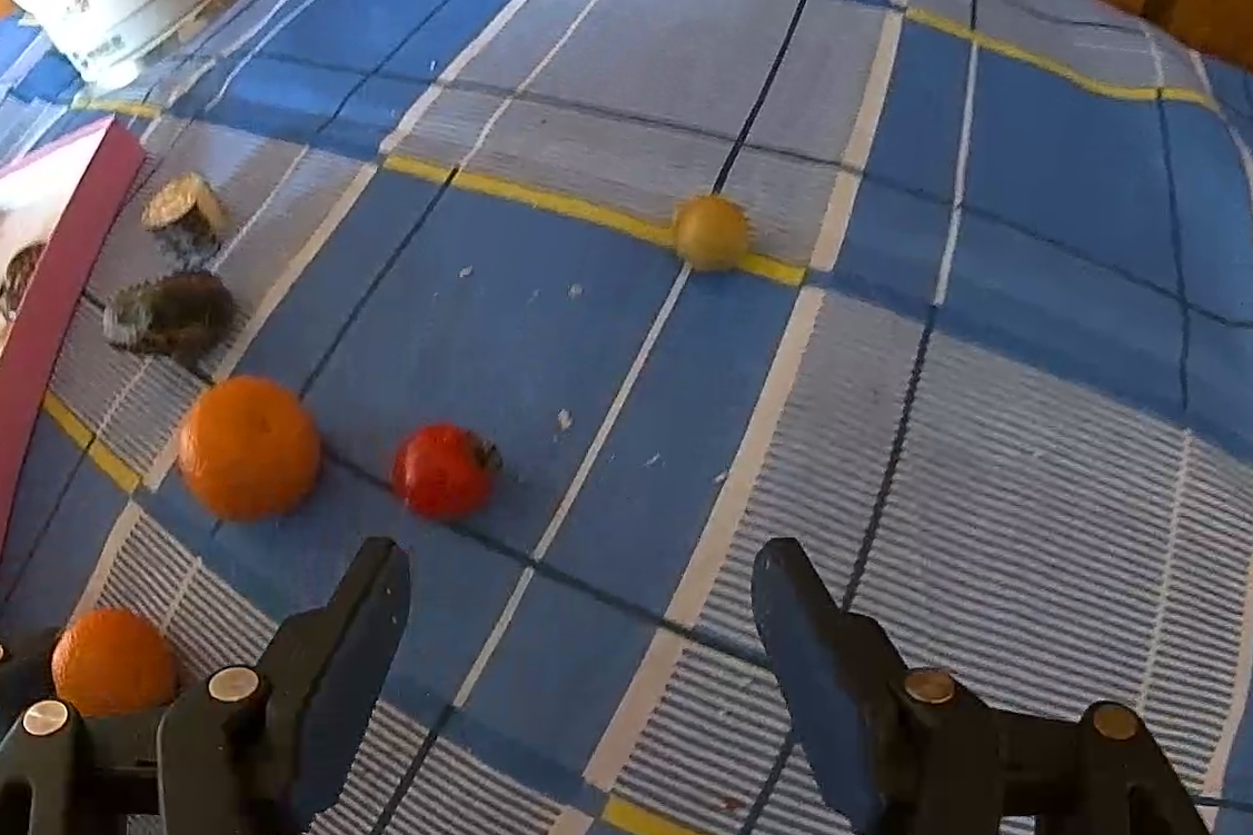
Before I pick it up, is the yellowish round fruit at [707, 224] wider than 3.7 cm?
no
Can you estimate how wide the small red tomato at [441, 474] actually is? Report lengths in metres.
0.026 m
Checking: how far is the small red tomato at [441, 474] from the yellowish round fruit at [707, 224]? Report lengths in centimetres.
10.2 cm
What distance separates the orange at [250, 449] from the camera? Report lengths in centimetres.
16.7 cm
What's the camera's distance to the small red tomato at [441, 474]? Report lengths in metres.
0.167 m
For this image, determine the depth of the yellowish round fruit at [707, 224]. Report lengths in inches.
7.6 in
